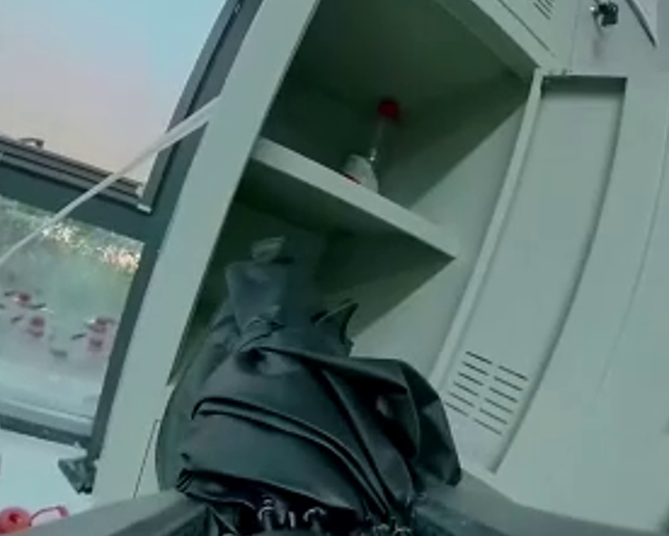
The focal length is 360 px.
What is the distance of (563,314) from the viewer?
301mm

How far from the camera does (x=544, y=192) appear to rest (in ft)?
1.137

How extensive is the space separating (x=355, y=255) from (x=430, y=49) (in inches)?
12.41

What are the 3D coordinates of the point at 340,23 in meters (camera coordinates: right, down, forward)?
(0.013, -0.326, 0.447)

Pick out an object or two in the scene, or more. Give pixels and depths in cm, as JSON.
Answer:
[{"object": "folded black umbrella", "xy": [318, 430], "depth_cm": 9.5}, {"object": "shelf", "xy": [362, 202], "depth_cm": 36.1}]

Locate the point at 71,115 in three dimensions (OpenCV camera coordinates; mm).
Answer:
(-755, -470, 892)

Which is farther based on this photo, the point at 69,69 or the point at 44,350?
the point at 44,350

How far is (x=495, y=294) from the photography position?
0.353 metres

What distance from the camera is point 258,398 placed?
9.9cm

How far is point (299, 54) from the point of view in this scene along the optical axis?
57.6 cm

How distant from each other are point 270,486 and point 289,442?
0.044 feet

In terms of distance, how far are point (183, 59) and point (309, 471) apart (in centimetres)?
118.3

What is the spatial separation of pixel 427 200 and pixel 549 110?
0.192m

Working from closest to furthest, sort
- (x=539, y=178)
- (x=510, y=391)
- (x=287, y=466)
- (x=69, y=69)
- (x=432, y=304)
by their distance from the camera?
(x=287, y=466)
(x=510, y=391)
(x=539, y=178)
(x=432, y=304)
(x=69, y=69)

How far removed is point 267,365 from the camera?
0.106 metres

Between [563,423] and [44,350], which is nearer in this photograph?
[563,423]

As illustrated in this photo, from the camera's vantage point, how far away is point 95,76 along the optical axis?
892mm

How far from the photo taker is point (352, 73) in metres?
0.591
